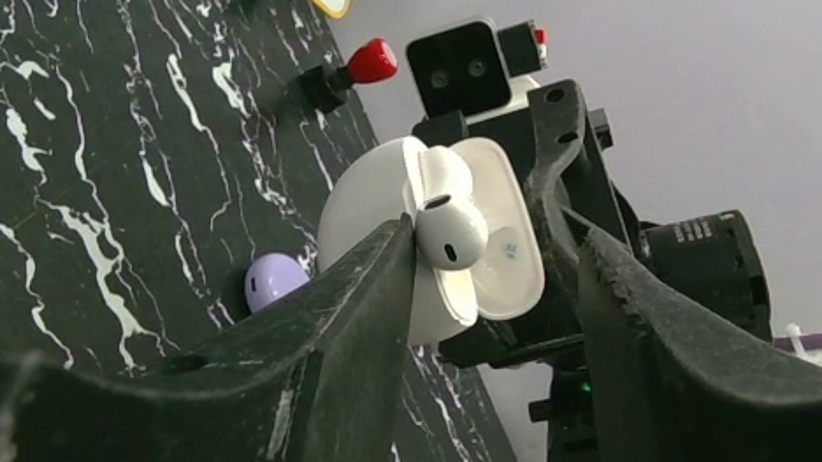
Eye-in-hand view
Q1. Sweeping the white earbud @ 452,231 closer to the lilac earbud @ 276,274: fingers go on which side of the white earbud @ 452,231, left or right, in the camera view?
A1. Right

Q2. In a camera coordinate system whose z axis points into the scene, would the red earbud @ 374,64 sit at a lower z than the lilac earbud @ 276,274?
A2. No

Q3. Moving the red earbud @ 374,64 and the lilac earbud @ 276,274 only sideways so that one eclipses the other as seen from the camera, which does the eclipsing, the lilac earbud @ 276,274 or the red earbud @ 374,64?
A3. The lilac earbud

Q4. To group a napkin with the lilac earbud @ 276,274, which side of the photo, left or right, should it be placed on?
A4. Left

